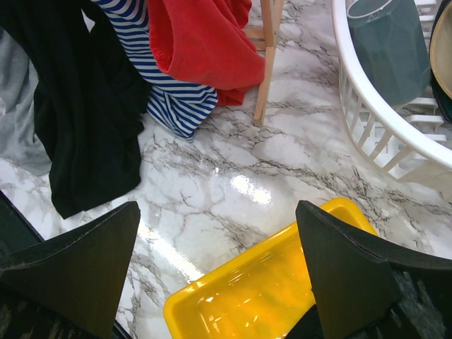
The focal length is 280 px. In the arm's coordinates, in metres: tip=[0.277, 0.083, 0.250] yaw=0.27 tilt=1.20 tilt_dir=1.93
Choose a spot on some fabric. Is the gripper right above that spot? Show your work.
Fabric: at (200, 45)
Where the gripper would land: (264, 240)
Error right in the picture ≈ -0.031 m
Error up in the picture ≈ 0.163 m
Picture right, in the arm's axes = (cos(yaw), sin(yaw)) = (cos(0.27), sin(0.27)) = (0.964, 0.267)
Picture up, in the arm's axes = (-sin(yaw), cos(yaw)) = (-0.267, 0.964)
Move = error right × picture right + error up × picture up = -0.031 × (0.964, 0.267) + 0.163 × (-0.267, 0.964) = (-0.073, 0.149) m
Target = tip + move = (0.277, 0.083) + (-0.073, 0.149) = (0.204, 0.232) m
Distance to move = √((-0.073)² + 0.149²) = 0.166 m
Lined up (within 0.02 m)? 0.166 ≥ 0.02, so no
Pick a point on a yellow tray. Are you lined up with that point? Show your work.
Yellow tray: at (256, 296)
Where the gripper would land: (264, 240)
Error right in the picture ≈ -0.014 m
Error up in the picture ≈ -0.069 m
Picture right, in the arm's axes = (cos(yaw), sin(yaw)) = (cos(0.27), sin(0.27)) = (0.964, 0.267)
Picture up, in the arm's axes = (-sin(yaw), cos(yaw)) = (-0.267, 0.964)
Move = error right × picture right + error up × picture up = -0.014 × (0.964, 0.267) + (-0.069) × (-0.267, 0.964) = (0.005, -0.070) m
Target = tip + move = (0.277, 0.083) + (0.005, -0.070) = (0.282, 0.013) m
Distance to move = √(0.005² + (-0.070)²) = 0.070 m
Lined up (within 0.02 m)? 0.070 ≥ 0.02, so no
